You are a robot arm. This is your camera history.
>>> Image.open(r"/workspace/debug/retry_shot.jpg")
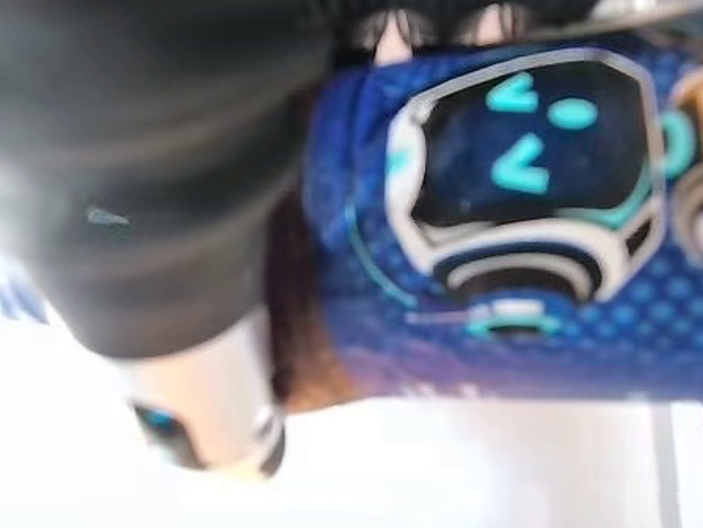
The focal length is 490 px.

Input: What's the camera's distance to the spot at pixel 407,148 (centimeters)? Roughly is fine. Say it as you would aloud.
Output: seven centimetres
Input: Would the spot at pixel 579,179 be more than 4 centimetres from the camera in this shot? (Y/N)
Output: Y
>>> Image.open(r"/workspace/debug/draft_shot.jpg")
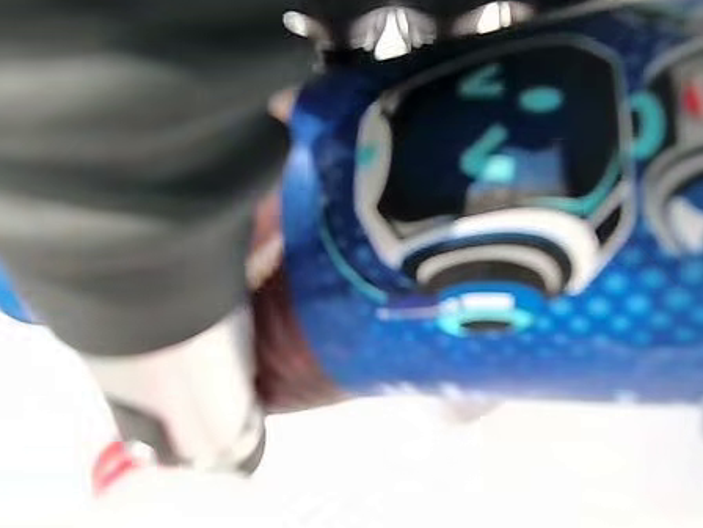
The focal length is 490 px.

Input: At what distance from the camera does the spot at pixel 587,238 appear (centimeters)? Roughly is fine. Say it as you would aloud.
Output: seven centimetres
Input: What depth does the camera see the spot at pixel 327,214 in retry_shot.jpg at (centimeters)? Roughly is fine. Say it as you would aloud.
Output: seven centimetres
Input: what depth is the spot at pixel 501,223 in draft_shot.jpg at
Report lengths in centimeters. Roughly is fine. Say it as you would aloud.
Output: seven centimetres
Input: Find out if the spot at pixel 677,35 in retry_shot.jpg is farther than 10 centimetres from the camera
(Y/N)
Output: N
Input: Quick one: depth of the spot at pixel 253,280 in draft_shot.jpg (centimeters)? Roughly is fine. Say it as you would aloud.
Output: eight centimetres
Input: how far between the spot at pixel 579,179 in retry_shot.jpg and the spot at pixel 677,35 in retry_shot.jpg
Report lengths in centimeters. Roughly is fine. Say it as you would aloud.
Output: two centimetres
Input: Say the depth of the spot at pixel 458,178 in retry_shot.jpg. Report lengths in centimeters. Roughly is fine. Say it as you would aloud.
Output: seven centimetres
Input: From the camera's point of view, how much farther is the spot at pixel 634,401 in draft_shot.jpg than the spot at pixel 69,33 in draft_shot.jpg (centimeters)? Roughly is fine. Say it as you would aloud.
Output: three centimetres
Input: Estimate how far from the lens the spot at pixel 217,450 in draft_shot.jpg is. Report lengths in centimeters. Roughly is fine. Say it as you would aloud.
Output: nine centimetres
